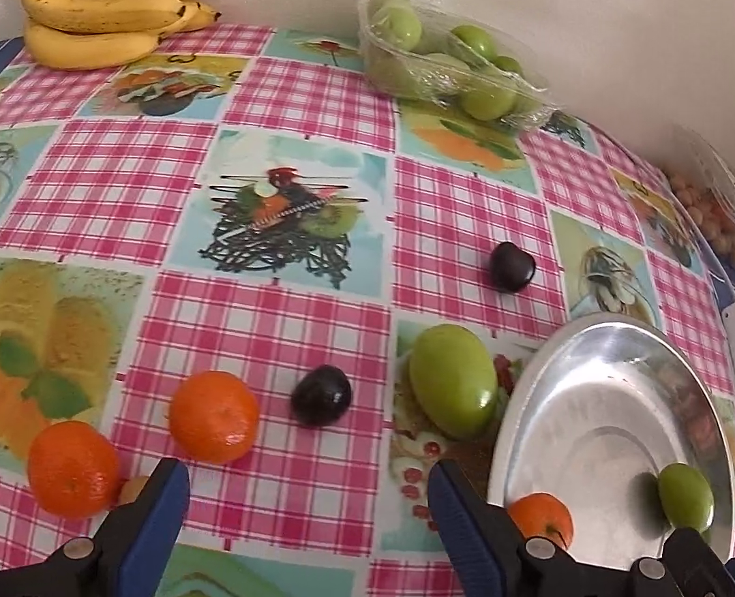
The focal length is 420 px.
What depth would a depth sensor at the camera report for the spot at pixel (474, 67)? Round it. 31 cm
What depth would a depth sensor at the camera report for the spot at pixel (216, 154)? Round it. 25 cm
What depth would a depth sensor at the camera report for the spot at pixel (273, 217)? Round it. 23 cm
What depth would a depth sensor at the camera report for the spot at pixel (440, 284)? Round it. 24 cm
What depth would a depth sensor at the camera report for the spot at pixel (613, 80)? Round it. 39 cm
What depth would a depth sensor at the camera report for the spot at pixel (170, 94)? Round it. 27 cm
At what distance from the camera does the spot at pixel (41, 121) appear? Round it. 24 cm
